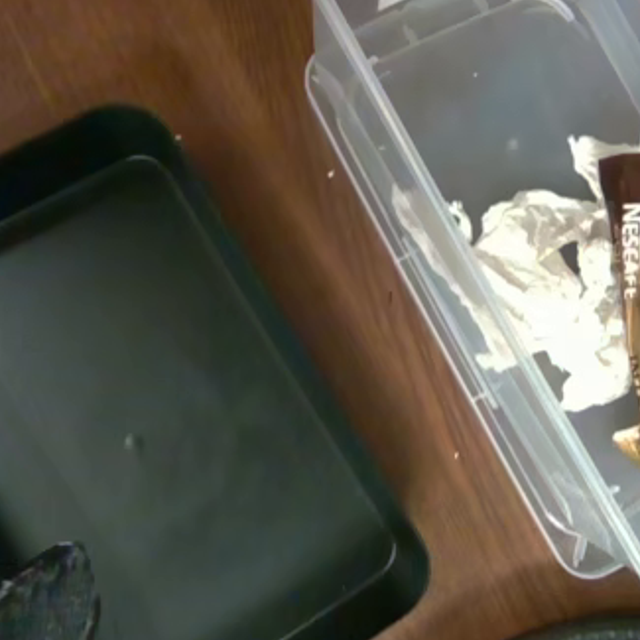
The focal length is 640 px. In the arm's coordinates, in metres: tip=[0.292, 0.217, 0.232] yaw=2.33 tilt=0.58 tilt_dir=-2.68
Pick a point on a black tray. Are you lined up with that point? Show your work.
Black tray: pixel (48, 379)
Spot straight below the gripper: (322, 456)
Offset right in the image ≈ -0.133 m
Offset up in the image ≈ 0.037 m
Image right, in the arm's axes = (cos(yaw), sin(yaw)) = (cos(2.33), sin(2.33)) = (-0.688, 0.725)
Image up, in the arm's axes = (-sin(yaw), cos(yaw)) = (-0.725, -0.688)
Move = offset right × image right + offset up × image up = -0.133 × (-0.688, 0.725) + 0.037 × (-0.725, -0.688) = (0.065, -0.122) m
Goal = tip + move = (0.292, 0.217) + (0.065, -0.122) = (0.357, 0.095) m
Distance to move = √(0.065² + (-0.122)²) = 0.138 m
Lined up (within 0.02 m)? 0.138 ≥ 0.02, so no
